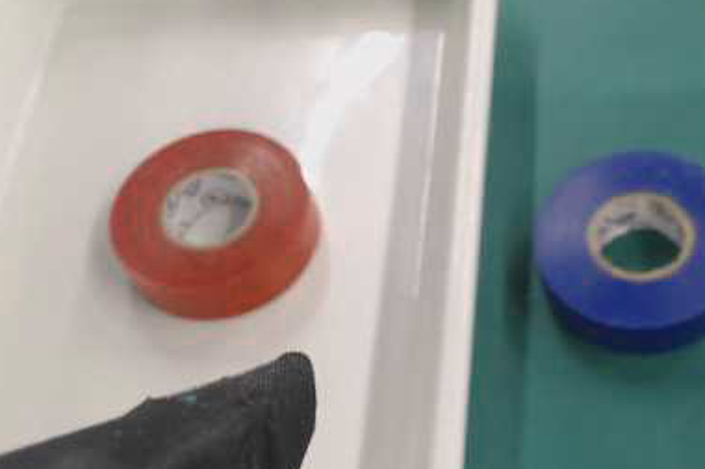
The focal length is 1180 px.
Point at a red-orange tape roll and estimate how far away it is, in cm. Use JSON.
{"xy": [216, 223], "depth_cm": 44.7}
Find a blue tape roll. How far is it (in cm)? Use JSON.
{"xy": [661, 308], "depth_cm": 39.8}
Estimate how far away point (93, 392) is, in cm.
42.3
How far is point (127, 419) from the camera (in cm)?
13.0
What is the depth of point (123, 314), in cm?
43.9
